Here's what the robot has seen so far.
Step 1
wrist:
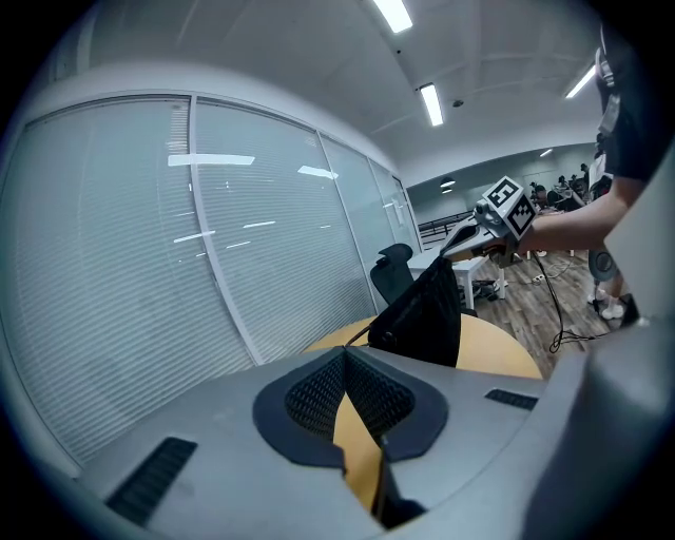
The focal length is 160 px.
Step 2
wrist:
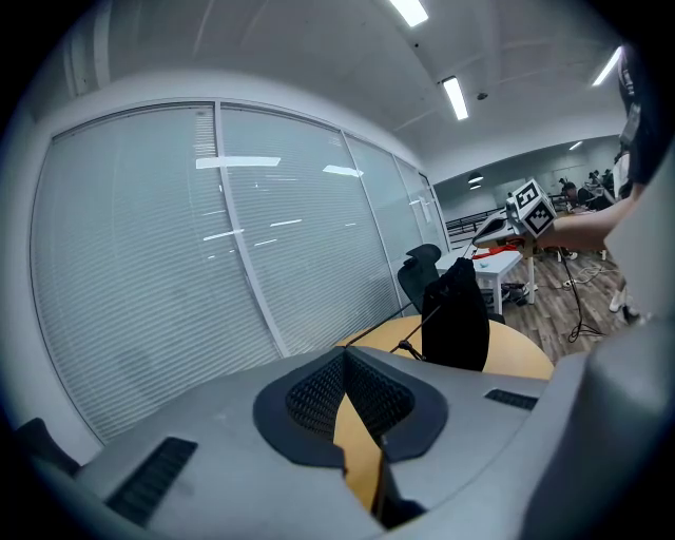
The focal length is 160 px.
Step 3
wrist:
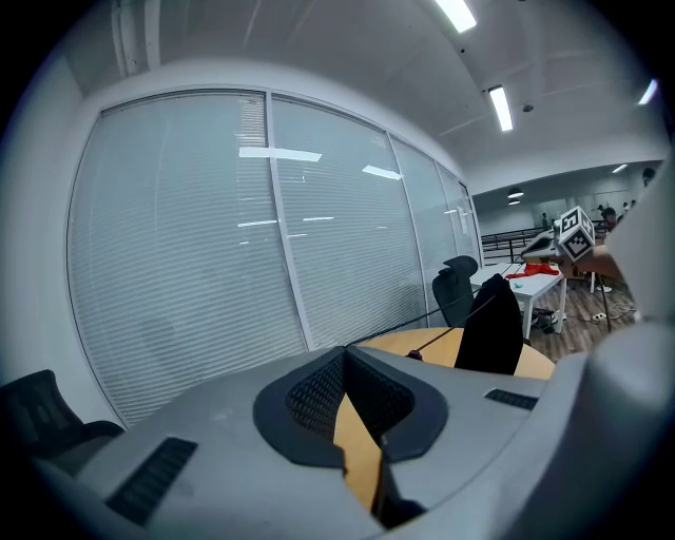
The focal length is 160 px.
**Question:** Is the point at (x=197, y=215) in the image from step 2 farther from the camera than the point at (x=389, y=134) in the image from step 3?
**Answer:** no

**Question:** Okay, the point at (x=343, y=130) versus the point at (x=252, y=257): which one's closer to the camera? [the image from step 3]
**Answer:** the point at (x=252, y=257)

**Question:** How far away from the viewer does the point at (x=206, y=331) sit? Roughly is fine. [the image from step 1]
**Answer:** 0.5 m

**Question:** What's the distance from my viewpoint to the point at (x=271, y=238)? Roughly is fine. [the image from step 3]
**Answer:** 0.7 m

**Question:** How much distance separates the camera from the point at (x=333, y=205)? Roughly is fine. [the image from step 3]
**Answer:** 0.8 m

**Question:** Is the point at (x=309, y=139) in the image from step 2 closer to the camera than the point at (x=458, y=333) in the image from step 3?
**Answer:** no

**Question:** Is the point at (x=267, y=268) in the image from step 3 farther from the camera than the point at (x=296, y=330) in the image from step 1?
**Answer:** no

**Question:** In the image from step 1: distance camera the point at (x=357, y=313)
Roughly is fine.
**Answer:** 1.3 m

